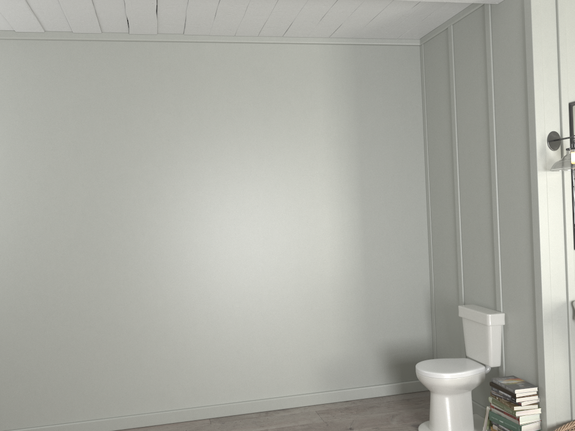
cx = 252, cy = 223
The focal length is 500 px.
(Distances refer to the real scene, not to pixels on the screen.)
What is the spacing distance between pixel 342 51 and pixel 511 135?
143cm

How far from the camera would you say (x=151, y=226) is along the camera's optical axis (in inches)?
139

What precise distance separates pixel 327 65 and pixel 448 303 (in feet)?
6.60

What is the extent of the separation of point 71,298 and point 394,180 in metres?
2.55

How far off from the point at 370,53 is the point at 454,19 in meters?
0.64

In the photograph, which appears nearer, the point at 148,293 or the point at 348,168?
the point at 148,293

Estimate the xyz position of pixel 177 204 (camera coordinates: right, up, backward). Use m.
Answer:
(-0.54, 0.13, -3.57)

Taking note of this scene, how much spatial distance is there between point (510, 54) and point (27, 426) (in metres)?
3.92

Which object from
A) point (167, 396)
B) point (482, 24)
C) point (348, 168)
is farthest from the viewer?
point (348, 168)

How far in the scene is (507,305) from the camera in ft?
10.1

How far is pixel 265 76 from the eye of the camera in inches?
145

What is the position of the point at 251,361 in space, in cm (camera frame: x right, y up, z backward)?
(-1, -102, -368)

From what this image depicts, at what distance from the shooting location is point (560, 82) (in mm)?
2796

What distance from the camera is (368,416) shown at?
3.53m

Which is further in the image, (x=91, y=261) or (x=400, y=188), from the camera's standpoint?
(x=400, y=188)

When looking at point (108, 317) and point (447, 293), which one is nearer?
point (108, 317)

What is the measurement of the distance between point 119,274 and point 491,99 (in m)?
2.72

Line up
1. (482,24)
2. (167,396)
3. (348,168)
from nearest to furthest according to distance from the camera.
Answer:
1. (482,24)
2. (167,396)
3. (348,168)

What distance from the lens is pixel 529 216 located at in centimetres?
287

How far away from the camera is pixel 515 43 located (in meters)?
2.90

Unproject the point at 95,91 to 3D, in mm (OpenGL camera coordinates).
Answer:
(-1094, 919, -3450)

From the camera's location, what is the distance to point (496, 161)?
3.11 meters

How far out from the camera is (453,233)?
11.8ft
